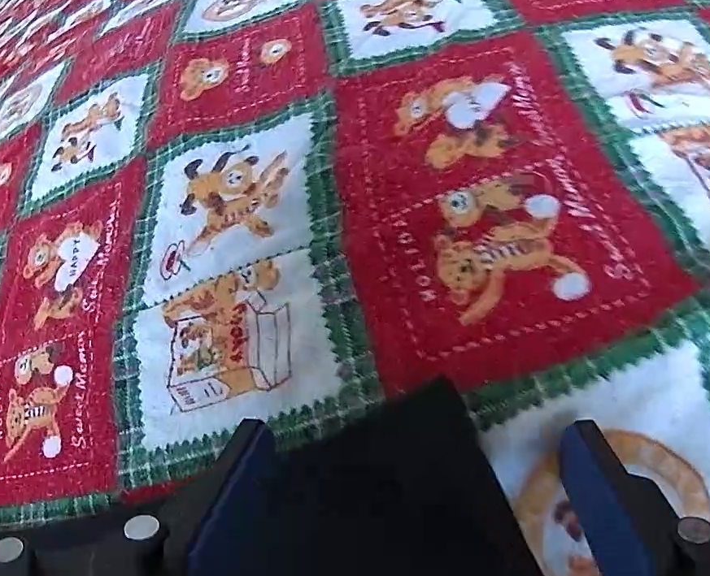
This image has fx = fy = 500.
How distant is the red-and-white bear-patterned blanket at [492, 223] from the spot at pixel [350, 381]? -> 7cm
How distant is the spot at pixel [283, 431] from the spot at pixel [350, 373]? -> 3cm
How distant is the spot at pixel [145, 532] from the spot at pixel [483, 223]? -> 13cm
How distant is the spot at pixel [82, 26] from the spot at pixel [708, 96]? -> 49cm
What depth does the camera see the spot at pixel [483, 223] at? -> 16cm
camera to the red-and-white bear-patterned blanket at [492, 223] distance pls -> 16cm
